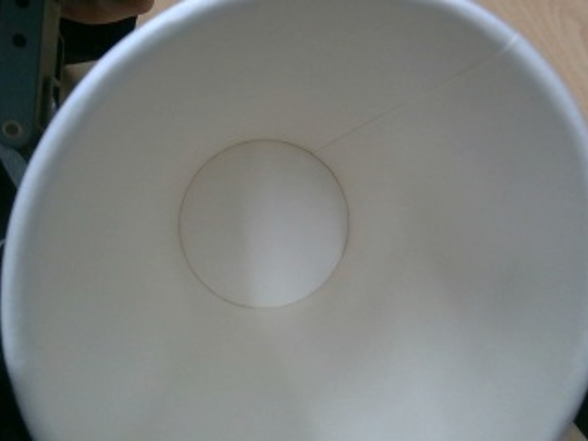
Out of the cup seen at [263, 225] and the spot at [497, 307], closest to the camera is the spot at [497, 307].
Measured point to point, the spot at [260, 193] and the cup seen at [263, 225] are 1.0 centimetres apart.
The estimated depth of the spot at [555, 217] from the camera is 6.9 centimetres.
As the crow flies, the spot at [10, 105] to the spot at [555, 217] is 13.5 centimetres.
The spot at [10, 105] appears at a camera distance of 10.9 centimetres.
